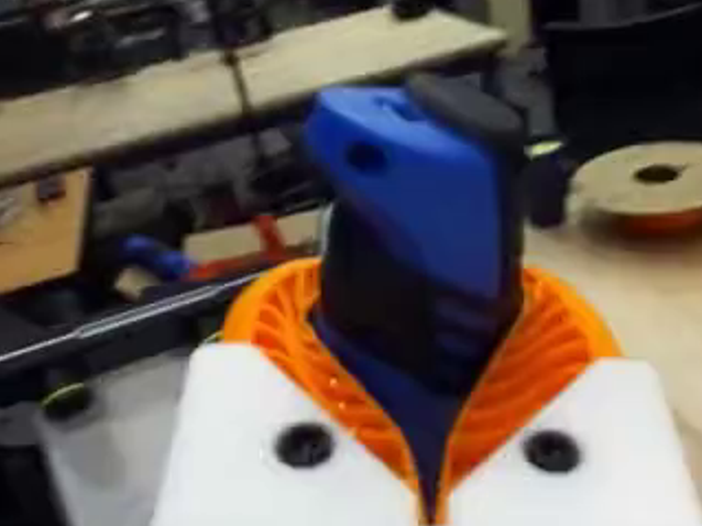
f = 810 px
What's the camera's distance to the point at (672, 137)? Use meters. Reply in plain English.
The point at (672, 137) lies at roughly 1.92 m from the camera.
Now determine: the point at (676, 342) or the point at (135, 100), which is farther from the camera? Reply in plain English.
Measured from the camera, the farther of the point at (676, 342) and the point at (135, 100) is the point at (135, 100).
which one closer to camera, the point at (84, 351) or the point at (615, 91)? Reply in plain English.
Measured from the camera, the closer of the point at (84, 351) and the point at (615, 91) is the point at (84, 351).
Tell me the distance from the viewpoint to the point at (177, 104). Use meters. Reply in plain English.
The distance from the camera to the point at (177, 104) comes out to 2.60 m.
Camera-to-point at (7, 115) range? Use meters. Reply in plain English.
The depth of the point at (7, 115) is 2.95 m.
